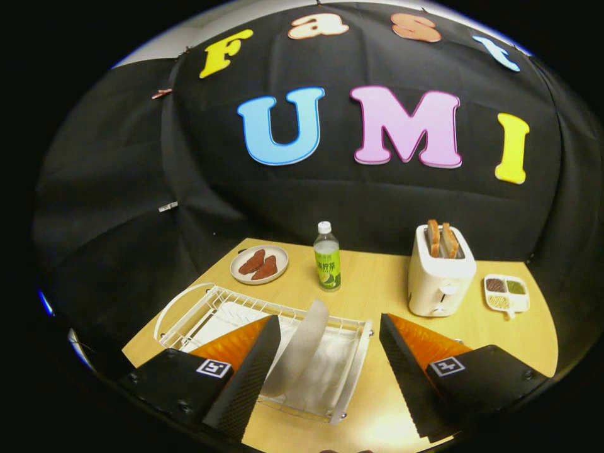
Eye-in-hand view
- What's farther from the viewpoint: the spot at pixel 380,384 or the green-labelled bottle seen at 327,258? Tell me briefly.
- The farther one is the green-labelled bottle seen at 327,258.
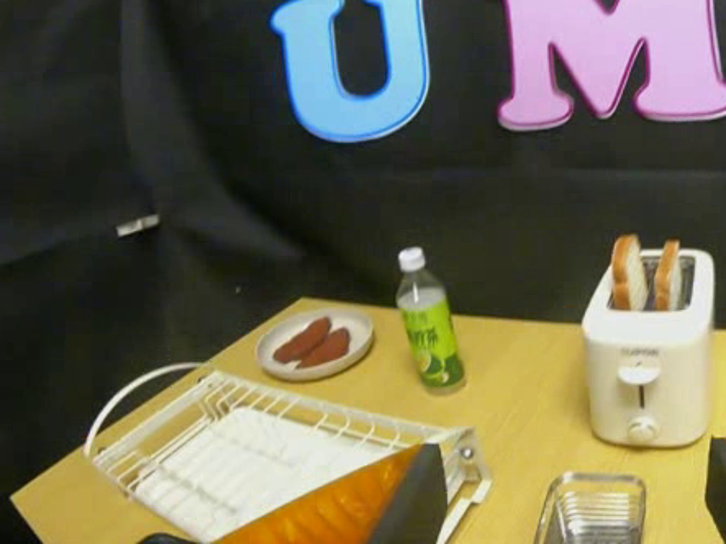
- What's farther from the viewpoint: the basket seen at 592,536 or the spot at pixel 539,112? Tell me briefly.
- The farther one is the spot at pixel 539,112.
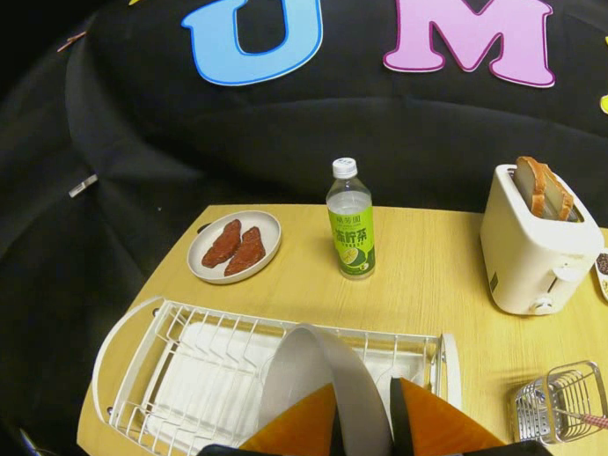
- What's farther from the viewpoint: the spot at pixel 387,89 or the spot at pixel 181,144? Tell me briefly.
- The farther one is the spot at pixel 181,144.
